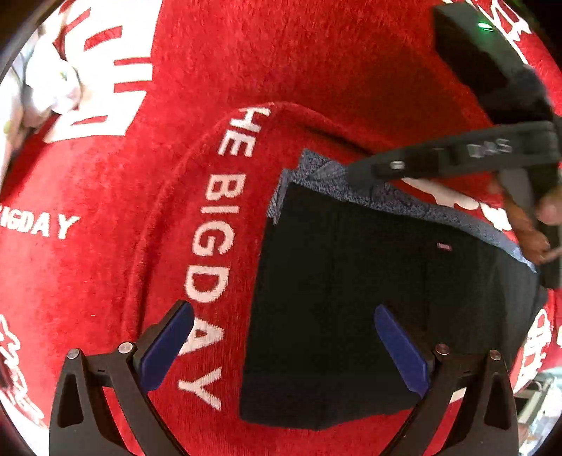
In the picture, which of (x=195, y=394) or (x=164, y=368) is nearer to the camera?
(x=164, y=368)

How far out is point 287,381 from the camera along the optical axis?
0.131 metres

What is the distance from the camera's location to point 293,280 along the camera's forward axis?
6.28 inches

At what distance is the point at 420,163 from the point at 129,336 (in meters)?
0.249

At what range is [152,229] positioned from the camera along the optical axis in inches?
6.22

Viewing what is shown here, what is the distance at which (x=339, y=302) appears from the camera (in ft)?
0.505

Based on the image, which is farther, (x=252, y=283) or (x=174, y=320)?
(x=252, y=283)

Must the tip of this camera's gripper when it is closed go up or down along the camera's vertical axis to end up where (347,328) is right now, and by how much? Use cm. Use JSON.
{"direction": "down", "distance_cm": 3.2}

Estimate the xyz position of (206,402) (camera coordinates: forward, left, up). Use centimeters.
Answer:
(12.4, 5.7, -12.5)

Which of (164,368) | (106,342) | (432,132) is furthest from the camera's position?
(432,132)

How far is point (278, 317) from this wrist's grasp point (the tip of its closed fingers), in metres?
0.029

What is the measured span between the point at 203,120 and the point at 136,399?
0.228 m

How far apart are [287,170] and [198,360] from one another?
0.175 m

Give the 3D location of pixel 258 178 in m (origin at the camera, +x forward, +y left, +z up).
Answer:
(0.187, 0.020, 0.054)

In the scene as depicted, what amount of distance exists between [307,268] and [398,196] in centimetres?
11.1

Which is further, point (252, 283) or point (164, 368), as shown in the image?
point (252, 283)

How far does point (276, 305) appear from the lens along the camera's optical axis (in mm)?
153

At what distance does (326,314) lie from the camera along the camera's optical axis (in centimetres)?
15.0

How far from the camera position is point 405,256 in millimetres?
171

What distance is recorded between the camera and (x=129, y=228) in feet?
0.507

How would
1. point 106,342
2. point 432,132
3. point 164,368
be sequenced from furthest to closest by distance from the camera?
point 432,132 → point 106,342 → point 164,368

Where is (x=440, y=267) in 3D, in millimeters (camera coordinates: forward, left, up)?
(171, -158, -28)

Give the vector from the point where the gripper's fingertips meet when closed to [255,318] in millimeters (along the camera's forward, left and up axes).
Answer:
(19, 18, -22)

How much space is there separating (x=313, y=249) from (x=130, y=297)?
15.3 cm

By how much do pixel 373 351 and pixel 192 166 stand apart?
220 mm

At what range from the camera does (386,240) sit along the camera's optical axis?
17.5 centimetres

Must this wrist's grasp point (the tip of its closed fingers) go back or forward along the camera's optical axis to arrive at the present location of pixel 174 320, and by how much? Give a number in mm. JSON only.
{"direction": "back", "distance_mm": 43}
